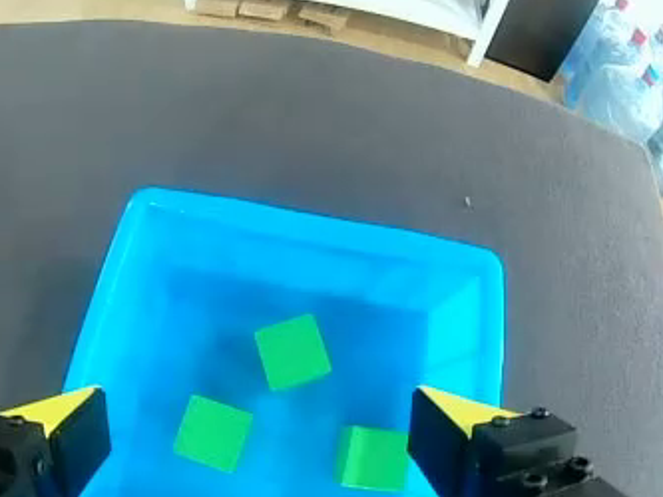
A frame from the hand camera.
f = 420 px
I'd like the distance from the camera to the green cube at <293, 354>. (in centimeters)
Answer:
18.6 cm from the camera.
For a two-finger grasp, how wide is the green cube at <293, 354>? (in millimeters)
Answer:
28 mm wide.
